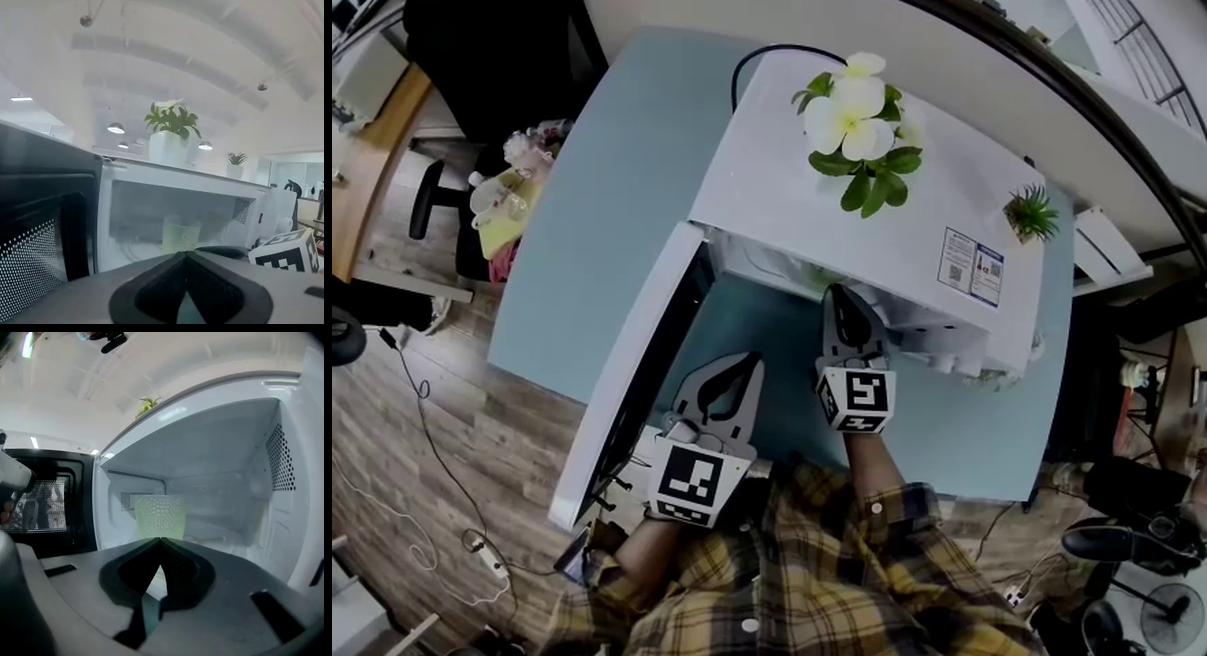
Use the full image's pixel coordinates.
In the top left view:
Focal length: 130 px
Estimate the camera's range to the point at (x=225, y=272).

It's 2.2 in away.

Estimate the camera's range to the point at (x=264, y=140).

It's 134.3 in away.

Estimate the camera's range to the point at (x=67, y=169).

It's 3.8 in away.

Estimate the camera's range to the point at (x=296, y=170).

It's 125.2 in away.

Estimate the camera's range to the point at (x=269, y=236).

It's 8.3 in away.

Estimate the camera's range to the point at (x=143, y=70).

It's 129.1 in away.

